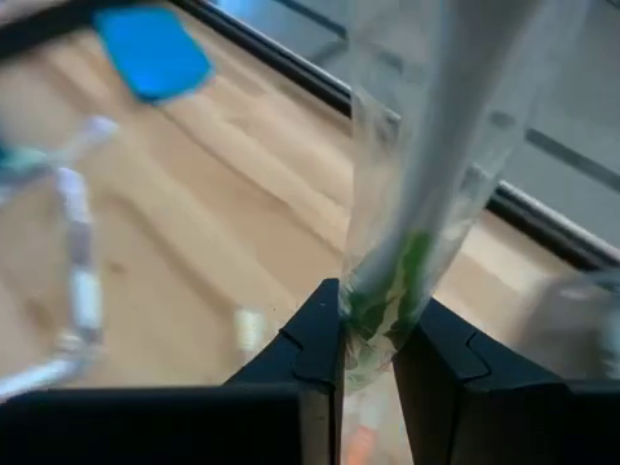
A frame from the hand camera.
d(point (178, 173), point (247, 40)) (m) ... 0.217
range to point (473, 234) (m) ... 0.368
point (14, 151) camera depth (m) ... 0.452
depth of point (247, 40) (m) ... 0.532
